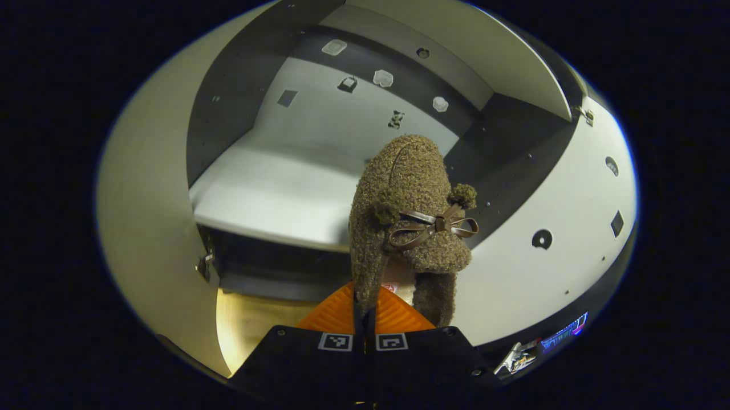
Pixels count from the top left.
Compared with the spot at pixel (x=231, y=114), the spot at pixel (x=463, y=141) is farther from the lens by 10 inches.
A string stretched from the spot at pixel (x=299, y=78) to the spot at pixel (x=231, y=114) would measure 7 inches.
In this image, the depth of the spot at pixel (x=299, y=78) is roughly 10 inches.
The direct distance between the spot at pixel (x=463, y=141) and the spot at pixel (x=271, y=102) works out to 18 inches.
